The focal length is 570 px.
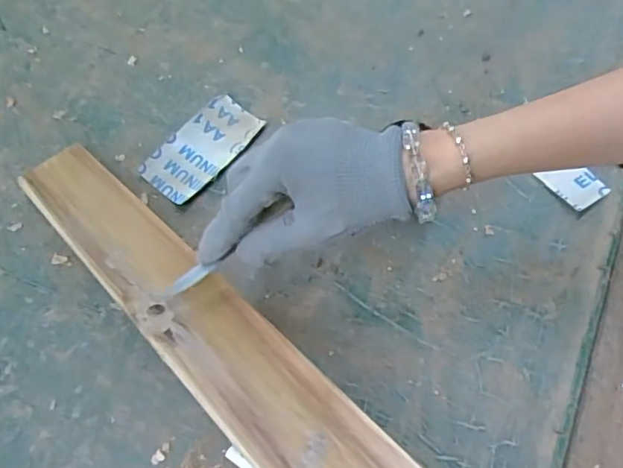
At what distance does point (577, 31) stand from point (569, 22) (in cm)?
1.2

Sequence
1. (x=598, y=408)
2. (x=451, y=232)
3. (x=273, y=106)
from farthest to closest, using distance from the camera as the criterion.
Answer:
(x=273, y=106) → (x=451, y=232) → (x=598, y=408)

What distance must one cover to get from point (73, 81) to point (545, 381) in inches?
17.94

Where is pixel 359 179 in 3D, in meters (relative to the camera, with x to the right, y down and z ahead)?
(0.026, -0.030, 0.307)

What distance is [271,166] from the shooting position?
0.31 m

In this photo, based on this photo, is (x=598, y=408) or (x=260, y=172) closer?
(x=260, y=172)

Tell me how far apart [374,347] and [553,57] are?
0.30 metres

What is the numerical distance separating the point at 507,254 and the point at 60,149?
377mm

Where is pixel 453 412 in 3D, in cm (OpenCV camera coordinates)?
(9.9, 12.5, 39.6)

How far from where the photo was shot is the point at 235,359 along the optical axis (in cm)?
31.4

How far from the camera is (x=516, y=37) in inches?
19.92

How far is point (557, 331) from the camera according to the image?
0.40 metres

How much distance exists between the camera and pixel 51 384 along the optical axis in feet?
1.37

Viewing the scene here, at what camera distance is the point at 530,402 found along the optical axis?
38.7 centimetres

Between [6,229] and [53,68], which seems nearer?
[6,229]

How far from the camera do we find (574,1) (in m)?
0.51

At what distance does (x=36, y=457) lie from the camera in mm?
399

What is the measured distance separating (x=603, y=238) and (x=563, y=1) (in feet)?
0.77

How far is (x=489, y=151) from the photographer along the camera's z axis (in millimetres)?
296

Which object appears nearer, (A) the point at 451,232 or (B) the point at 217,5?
(A) the point at 451,232

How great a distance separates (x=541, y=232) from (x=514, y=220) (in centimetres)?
2.2

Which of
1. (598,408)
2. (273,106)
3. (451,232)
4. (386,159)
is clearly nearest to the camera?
(386,159)

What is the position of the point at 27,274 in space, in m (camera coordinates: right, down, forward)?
(-0.224, 0.032, 0.446)
